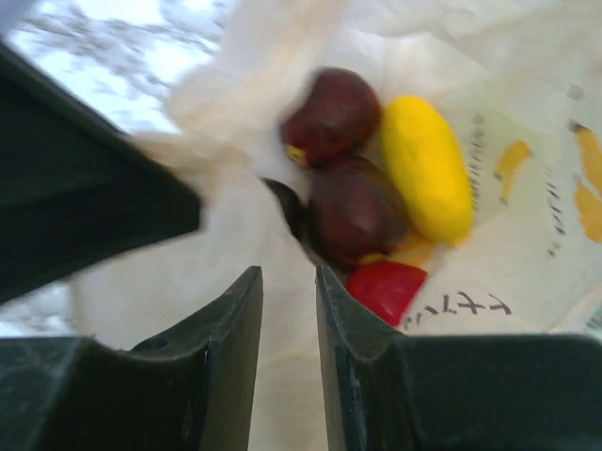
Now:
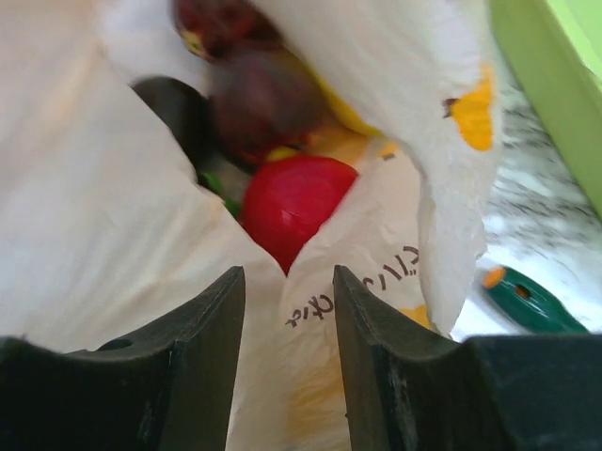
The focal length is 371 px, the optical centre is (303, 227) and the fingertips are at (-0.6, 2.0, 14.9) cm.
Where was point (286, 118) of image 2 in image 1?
[378, 229]
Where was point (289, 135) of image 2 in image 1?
[380, 244]
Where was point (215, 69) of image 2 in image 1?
[314, 177]
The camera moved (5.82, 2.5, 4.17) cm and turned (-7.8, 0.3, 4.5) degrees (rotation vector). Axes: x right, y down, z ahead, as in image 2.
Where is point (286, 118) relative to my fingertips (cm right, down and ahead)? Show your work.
Same point in image 1: (378, 229)
Lens distortion: small
With the camera's turn undone = (378, 229) rotated by (7.8, -0.3, -4.5) degrees = (375, 172)
Disparity in x = 375 - 286 = 89 px
Pixels from centre = 375 - 303 = 72 px
Depth = (focal length * move right - pixels from centre * move ahead) / disparity = (371 * 5.82 - 72 * 4.17) / 89 = (2159.22 - 300.24) / 89 = 1858.98 / 89 = 20.9 cm
Right of the camera = (x - centre x) * depth / focal length = (286 - 303) * 20.9 / 371 = -1.0 cm
Down from the camera = (y - centre y) * depth / focal length = (118 - 227) * 20.9 / 371 = -6.1 cm
From the fingertips = (right, down, depth) - fingertips = (-1.0, -6.1, 20.9) - (-0.6, 2.0, 14.9) = (-0.4, -8.1, 6.0) cm
Between the fingers? no
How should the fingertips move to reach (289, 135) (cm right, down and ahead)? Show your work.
Same point in image 1: (380, 244)
Lens distortion: small
With the camera's turn undone = (380, 244) rotated by (7.8, -0.3, -4.5) degrees = (377, 187)
Disparity in x = 377 - 289 = 88 px
Pixels from centre = 377 - 303 = 74 px
Depth = (focal length * move right - pixels from centre * move ahead) / disparity = (371 * 5.82 - 74 * 4.17) / 88 = (2159.22 - 308.58) / 88 = 1850.64 / 88 = 21.0 cm
Right of the camera = (x - centre x) * depth / focal length = (289 - 303) * 21.0 / 371 = -0.8 cm
Down from the camera = (y - centre y) * depth / focal length = (135 - 227) * 21.0 / 371 = -5.2 cm
From the fingertips = (right, down, depth) - fingertips = (-0.8, -5.2, 21.0) - (-0.6, 2.0, 14.9) = (-0.2, -7.2, 6.1) cm
Between the fingers? no
